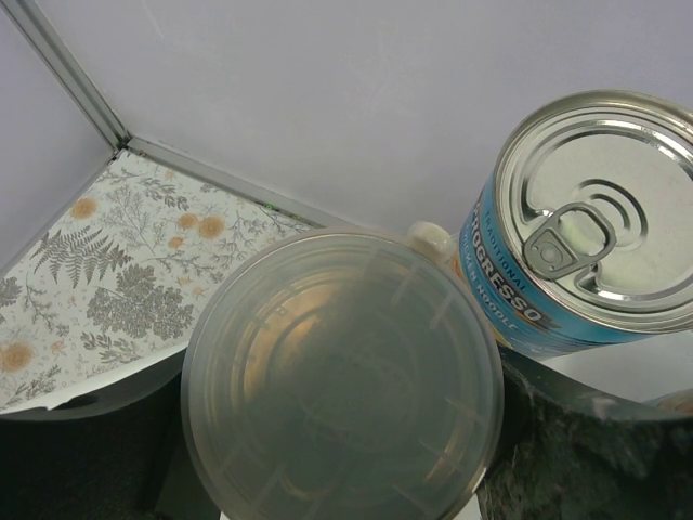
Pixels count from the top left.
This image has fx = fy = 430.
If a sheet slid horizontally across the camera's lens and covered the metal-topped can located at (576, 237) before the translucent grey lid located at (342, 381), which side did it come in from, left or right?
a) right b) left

a)

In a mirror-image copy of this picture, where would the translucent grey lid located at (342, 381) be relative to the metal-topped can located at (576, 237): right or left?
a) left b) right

b)

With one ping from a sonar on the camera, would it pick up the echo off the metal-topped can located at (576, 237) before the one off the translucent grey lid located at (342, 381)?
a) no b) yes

a)

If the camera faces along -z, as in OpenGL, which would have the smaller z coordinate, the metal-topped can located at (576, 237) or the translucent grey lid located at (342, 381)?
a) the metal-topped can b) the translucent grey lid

a)

